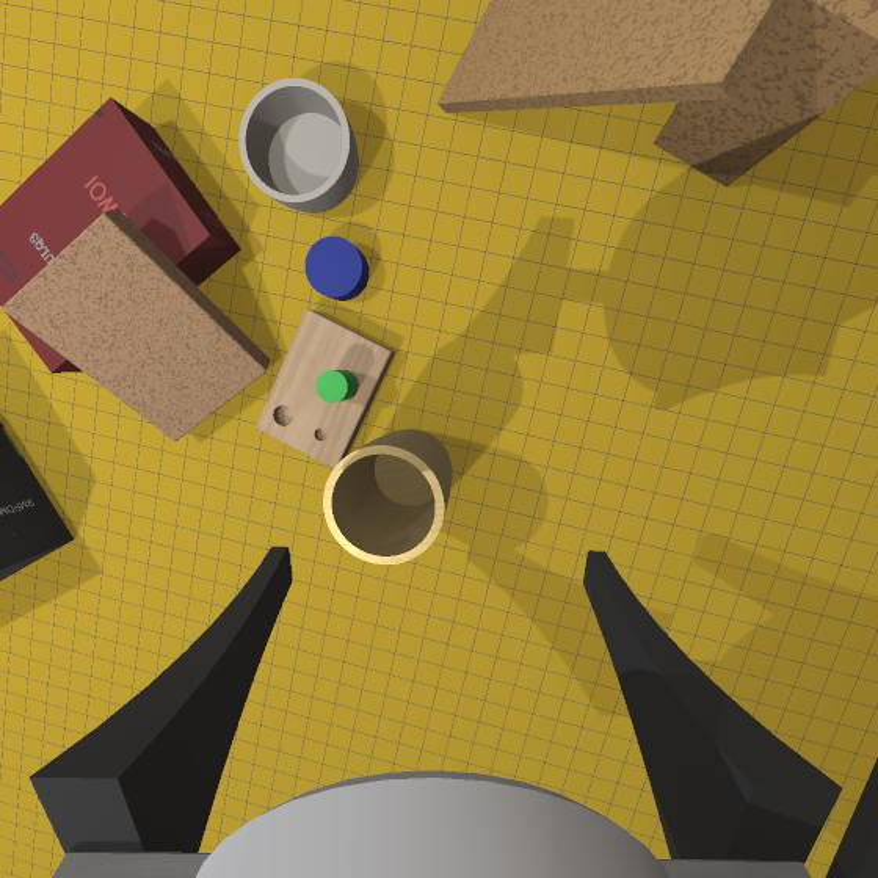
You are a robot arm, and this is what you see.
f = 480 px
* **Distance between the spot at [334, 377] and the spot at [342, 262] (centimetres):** 5.4
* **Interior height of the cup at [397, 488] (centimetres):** 6.1
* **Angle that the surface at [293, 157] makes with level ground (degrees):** 0
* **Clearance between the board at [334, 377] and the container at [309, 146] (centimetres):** 4.3
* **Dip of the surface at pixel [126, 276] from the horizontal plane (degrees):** 28
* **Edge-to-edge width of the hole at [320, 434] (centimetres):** 0.6
